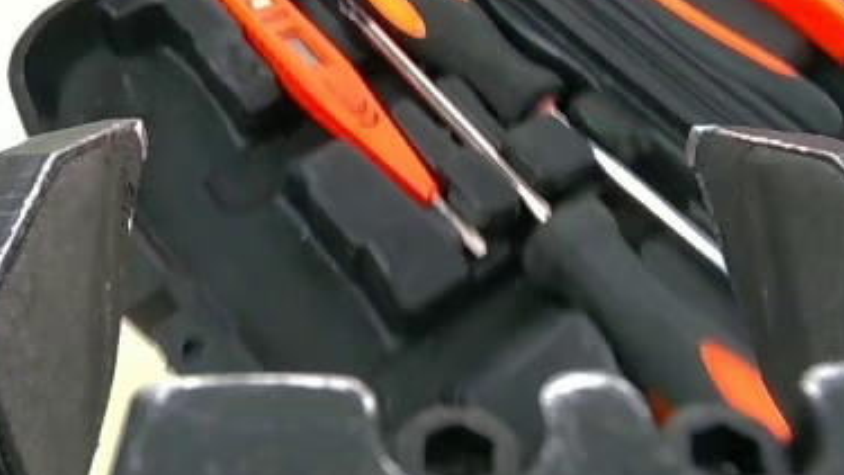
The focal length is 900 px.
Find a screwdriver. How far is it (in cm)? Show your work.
Position in the image: (313, 70)
Edge pixels: (328, 130), (370, 89)
Span in the image = sqrt((370 - 328)^2 + (130 - 89)^2) = 59 px
Actual span ≈ 1.6 cm
Distance = focal length * actual span / span in the image = 900 * 1.6 / 59 = 24.4 cm
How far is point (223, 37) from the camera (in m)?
0.259
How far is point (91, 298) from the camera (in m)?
0.083
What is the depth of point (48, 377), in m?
0.069
